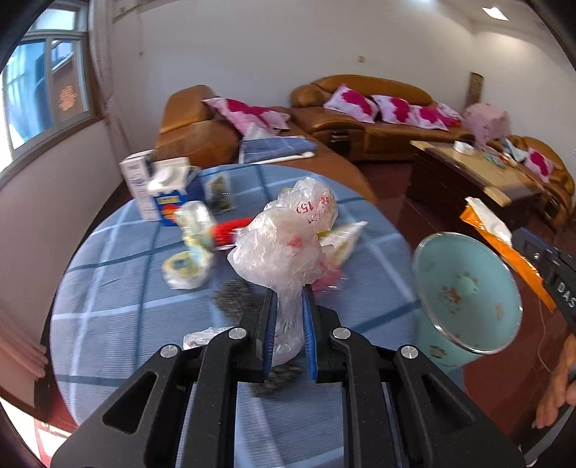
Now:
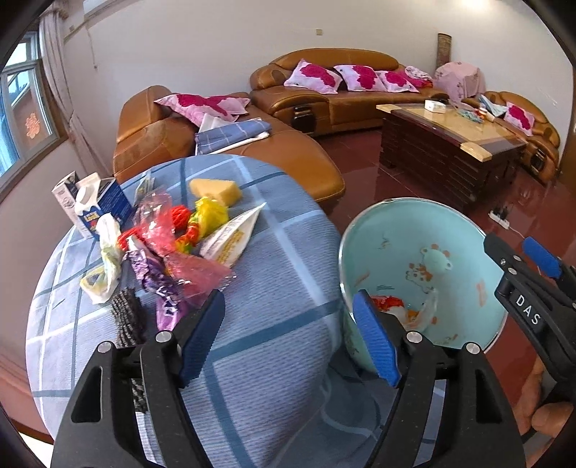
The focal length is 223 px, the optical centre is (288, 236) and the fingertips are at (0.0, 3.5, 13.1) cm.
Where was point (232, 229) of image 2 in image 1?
[341, 238]
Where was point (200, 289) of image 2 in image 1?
[320, 284]
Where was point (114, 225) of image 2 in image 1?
[207, 214]
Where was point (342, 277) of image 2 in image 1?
[419, 285]
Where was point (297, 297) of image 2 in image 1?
[395, 295]
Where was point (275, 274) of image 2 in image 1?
[376, 277]
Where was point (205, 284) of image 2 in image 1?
[324, 280]
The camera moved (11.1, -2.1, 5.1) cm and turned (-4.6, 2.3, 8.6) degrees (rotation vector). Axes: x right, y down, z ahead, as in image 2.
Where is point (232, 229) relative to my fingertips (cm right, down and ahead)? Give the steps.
Match in image 1: (341, 238)
Lens distortion: small
Without the rotation = (341, 238) rotated by (4.6, -2.3, -8.6) degrees = (330, 213)
Shift in x = 330 - 232 = 98 px
Pixels from centre = 330 - 288 = 42 px
Depth = (focal length × move right - pixels from centre × move ahead) / shift = (223 × 11.1 - 42 × 5.1) / 98 = (2475.3 - 214.2) / 98 = 2261.1 / 98 = 23.1 cm
Right of the camera = (x - centre x) × depth / focal length = (232 - 288) × 23.1 / 223 = -5.8 cm
Down from the camera = (y - centre y) × depth / focal length = (229 - 236) × 23.1 / 223 = -0.7 cm
From the fingertips = (right, down, depth) - fingertips = (-5.8, -0.7, 23.1) - (0.0, 3.5, 13.1) = (-5.8, -4.2, 10.0) cm
Would closing now pinch that exact spot? no
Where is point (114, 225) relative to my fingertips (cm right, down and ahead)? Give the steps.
Match in image 1: (207, 214)
Lens distortion: too large to triangulate
Depth ≈ 23.9 cm
Right of the camera ≈ -24.1 cm
Down from the camera ≈ -1.5 cm
From the fingertips = (right, down, depth) - fingertips = (-24.1, -1.5, 23.9) - (0.0, 3.5, 13.1) = (-24.1, -5.0, 10.8) cm
Would closing now pinch that exact spot? no
